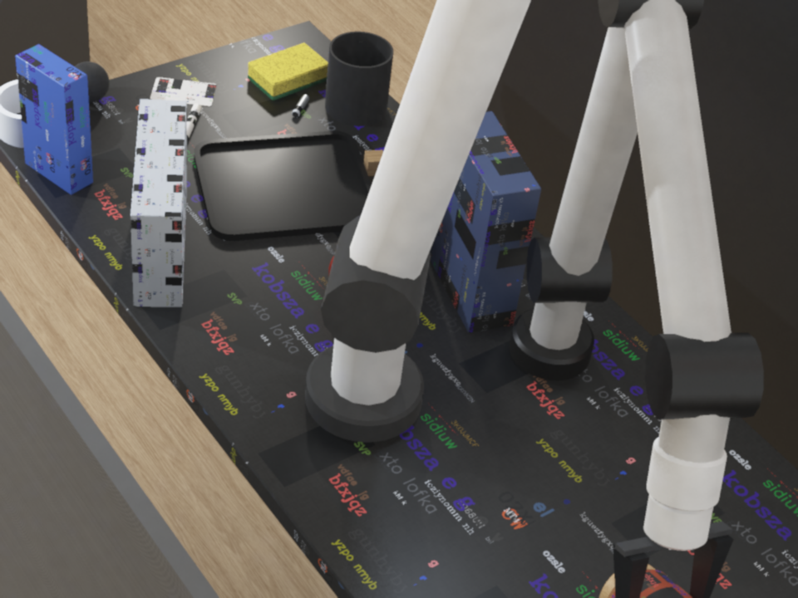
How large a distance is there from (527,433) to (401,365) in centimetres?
16.8

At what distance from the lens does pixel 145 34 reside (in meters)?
3.85

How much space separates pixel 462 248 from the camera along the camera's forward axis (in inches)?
70.75

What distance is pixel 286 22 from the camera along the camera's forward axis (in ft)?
12.96

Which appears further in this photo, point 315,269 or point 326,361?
point 315,269

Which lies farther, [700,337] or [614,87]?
[614,87]

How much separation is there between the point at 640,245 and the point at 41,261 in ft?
4.66

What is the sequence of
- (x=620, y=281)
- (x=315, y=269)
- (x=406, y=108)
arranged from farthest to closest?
(x=620, y=281)
(x=315, y=269)
(x=406, y=108)

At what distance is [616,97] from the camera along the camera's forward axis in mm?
1488

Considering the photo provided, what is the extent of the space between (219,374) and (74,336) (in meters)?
1.38

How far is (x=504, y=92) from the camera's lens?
8.209 ft

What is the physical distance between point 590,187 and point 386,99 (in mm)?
592

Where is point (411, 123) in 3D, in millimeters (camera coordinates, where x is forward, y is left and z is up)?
(1421, -11, 166)

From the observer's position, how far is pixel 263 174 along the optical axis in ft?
6.58

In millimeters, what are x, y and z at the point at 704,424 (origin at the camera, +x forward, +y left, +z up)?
(1304, -264, -109)

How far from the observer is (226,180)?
6.524ft

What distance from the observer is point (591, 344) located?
1783 millimetres
